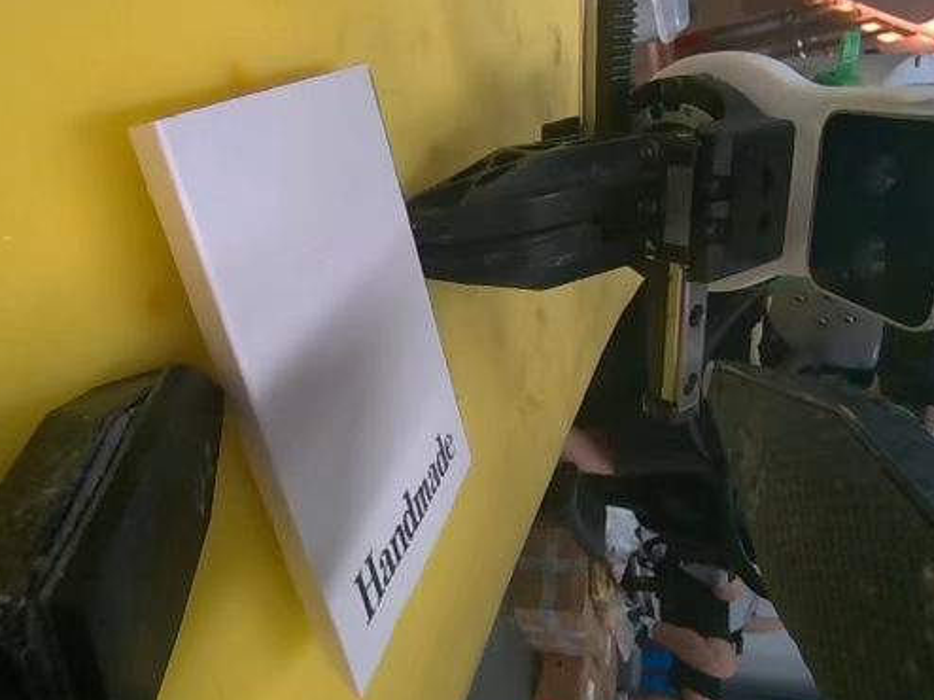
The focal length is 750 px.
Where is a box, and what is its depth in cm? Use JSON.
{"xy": [273, 184], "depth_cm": 9.7}
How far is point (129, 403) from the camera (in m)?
0.076
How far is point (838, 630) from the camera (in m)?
0.072
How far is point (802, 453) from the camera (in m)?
0.079
